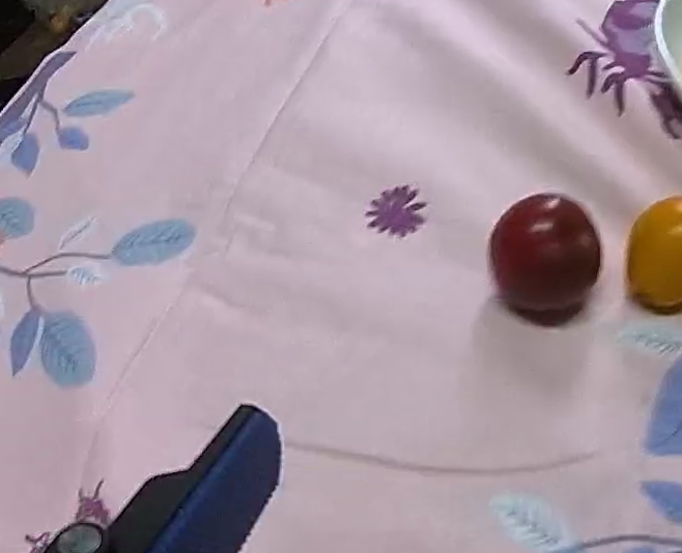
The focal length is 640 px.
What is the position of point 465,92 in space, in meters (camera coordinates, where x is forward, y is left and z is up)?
(0.308, -0.061, 0.093)

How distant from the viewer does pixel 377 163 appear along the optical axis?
11.35 inches

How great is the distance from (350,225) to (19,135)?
233 millimetres

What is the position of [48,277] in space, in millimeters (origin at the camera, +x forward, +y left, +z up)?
(280, 141, -3)

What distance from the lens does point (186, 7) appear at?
0.434 meters

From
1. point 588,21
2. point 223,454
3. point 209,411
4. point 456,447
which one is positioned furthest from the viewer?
point 588,21

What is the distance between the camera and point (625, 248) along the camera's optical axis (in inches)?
8.98

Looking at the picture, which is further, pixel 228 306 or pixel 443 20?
pixel 443 20

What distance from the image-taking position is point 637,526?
0.534 ft

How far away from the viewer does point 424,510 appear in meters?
0.184

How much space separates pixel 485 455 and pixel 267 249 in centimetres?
12.6

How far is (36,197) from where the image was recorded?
0.317m

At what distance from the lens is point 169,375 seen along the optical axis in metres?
0.234

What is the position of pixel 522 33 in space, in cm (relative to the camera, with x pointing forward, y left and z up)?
(33.4, -9.9, 13.9)

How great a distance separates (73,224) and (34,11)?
116.8cm

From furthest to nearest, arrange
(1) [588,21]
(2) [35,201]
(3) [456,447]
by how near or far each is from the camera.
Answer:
1. (1) [588,21]
2. (2) [35,201]
3. (3) [456,447]

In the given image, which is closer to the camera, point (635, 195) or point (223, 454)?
point (223, 454)

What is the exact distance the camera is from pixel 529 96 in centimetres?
29.3

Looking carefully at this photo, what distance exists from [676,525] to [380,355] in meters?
0.114

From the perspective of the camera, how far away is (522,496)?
0.180 meters

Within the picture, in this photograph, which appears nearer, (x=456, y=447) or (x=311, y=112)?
(x=456, y=447)

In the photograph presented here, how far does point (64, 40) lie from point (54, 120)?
0.917m
